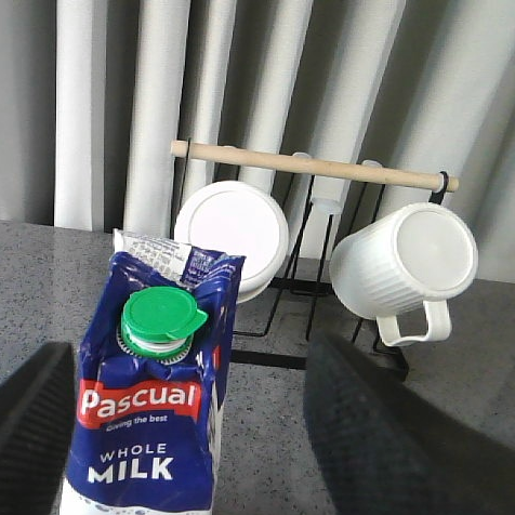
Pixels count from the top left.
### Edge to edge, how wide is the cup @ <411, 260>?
Approximately 11.1 cm

